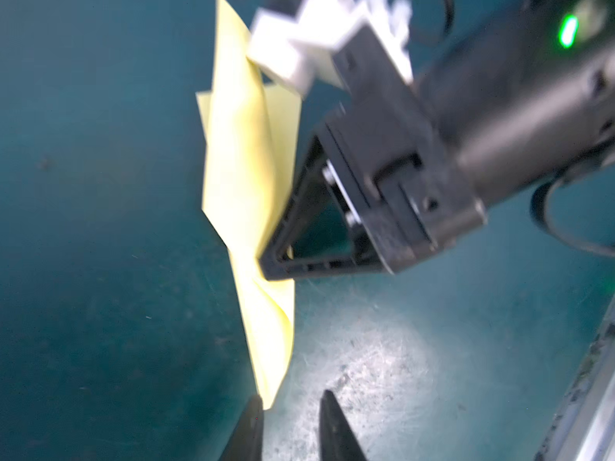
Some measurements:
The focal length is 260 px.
**Question:** depth of the spot at (231, 259)
1. 0.500 m
2. 0.281 m
3. 0.158 m
**Answer:** 3

**Question:** So how far away from us is the spot at (555, 320) in this picture?
1. 0.103 m
2. 0.671 m
3. 0.193 m
4. 0.360 m
**Answer:** 3

**Question:** Which of the spot at (498, 101) or the paper plane seen at (245, 179) is the shorter distance from the camera?
1. the spot at (498, 101)
2. the paper plane seen at (245, 179)
**Answer:** 1

**Question:** In terms of depth, which comes first from the camera: the spot at (453, 154) or the spot at (19, 336)?
1. the spot at (19, 336)
2. the spot at (453, 154)
**Answer:** 2

